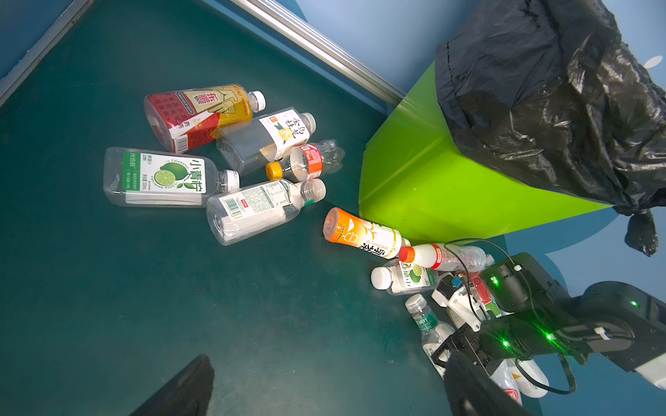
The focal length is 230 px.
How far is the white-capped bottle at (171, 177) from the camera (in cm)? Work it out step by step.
Physical size ≈ 6.8 cm
Opposite edges: (169, 206), (173, 153)
Size in pixels = √((173 - 169)² + (206 - 153)²) = 53 px
Distance = focal length · physical size / size in pixels = 230 · 6.8 / 53 = 29.5 cm
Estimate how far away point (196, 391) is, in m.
0.079
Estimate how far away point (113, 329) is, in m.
0.272
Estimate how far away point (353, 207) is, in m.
0.495
